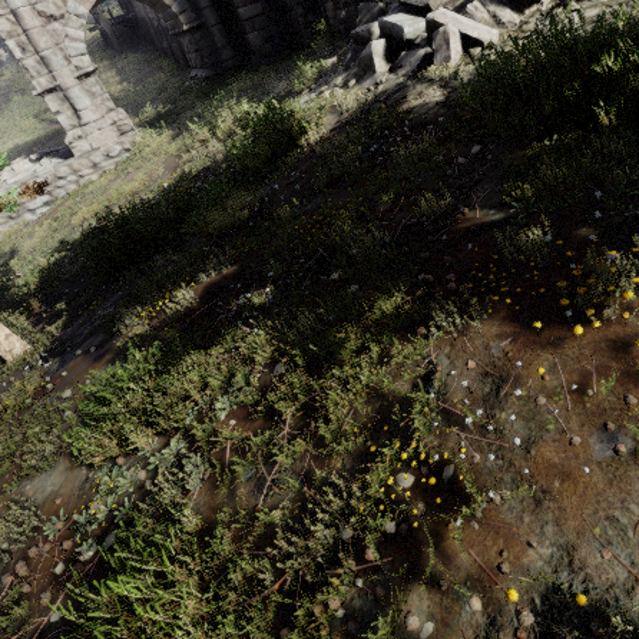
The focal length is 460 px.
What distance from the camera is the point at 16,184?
15.4 m

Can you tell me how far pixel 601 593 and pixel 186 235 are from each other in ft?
22.4

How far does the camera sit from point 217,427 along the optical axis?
12.7 feet

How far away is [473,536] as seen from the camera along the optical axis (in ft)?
7.40

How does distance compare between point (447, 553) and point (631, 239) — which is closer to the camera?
point (447, 553)

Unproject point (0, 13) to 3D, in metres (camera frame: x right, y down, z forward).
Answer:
(-10.05, -9.69, 13.96)

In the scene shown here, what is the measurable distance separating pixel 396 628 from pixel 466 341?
1.58 meters

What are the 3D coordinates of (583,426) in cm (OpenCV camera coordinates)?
(133, 52, 231)

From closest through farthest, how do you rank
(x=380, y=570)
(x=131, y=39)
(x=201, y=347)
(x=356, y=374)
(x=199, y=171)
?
1. (x=380, y=570)
2. (x=356, y=374)
3. (x=201, y=347)
4. (x=199, y=171)
5. (x=131, y=39)

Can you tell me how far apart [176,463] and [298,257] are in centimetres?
236

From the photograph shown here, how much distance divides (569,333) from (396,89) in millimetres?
5803

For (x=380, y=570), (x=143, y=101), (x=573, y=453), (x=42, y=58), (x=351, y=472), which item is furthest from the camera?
(x=143, y=101)

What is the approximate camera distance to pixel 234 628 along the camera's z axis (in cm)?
257

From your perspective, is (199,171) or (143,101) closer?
(199,171)

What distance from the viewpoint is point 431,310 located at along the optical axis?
336cm

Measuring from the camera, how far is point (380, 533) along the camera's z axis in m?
2.49

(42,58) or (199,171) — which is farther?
(42,58)

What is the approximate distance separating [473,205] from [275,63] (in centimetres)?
1301

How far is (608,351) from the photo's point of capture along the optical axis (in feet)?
8.15

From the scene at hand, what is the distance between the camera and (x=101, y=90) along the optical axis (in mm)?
15993

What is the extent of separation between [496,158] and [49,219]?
14.6m

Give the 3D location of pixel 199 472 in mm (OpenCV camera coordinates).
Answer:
(-878, 1110, 3538)

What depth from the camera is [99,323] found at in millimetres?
6792
